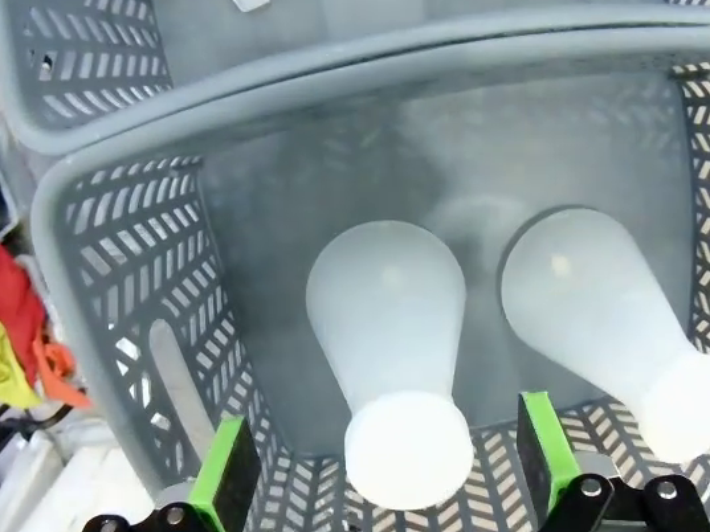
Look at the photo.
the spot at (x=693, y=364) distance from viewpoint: 130 millimeters.
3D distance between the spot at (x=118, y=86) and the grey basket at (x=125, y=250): 71 millimeters.
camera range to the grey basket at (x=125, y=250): 172 millimeters.
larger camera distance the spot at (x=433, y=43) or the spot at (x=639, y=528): The spot at (x=433, y=43).
